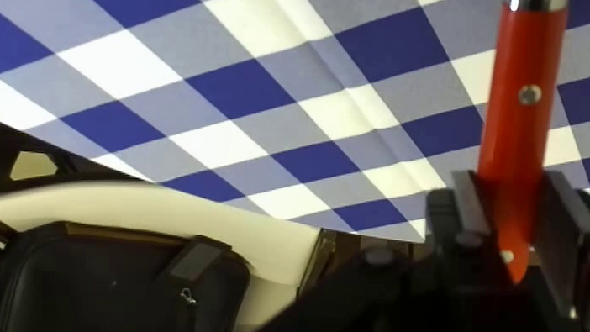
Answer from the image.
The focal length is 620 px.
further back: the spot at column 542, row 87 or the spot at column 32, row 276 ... the spot at column 32, row 276
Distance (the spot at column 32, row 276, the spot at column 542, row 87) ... 85.8 cm
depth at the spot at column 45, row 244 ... 88.5 cm
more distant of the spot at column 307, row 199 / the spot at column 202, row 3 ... the spot at column 307, row 199
